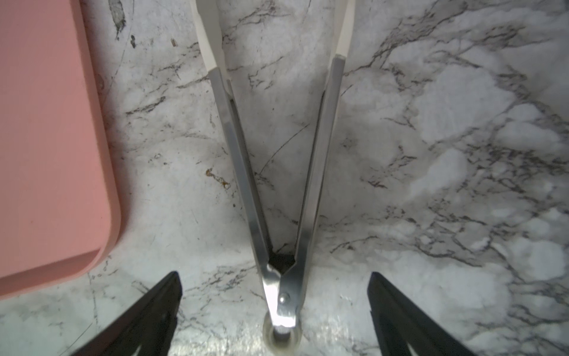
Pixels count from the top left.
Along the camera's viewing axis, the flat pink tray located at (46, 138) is 5.5 inches out.
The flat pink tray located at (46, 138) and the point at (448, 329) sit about 11.3 inches from each other.
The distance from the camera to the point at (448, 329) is 4.6 inches.
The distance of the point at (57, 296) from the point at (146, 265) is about 2.6 inches.
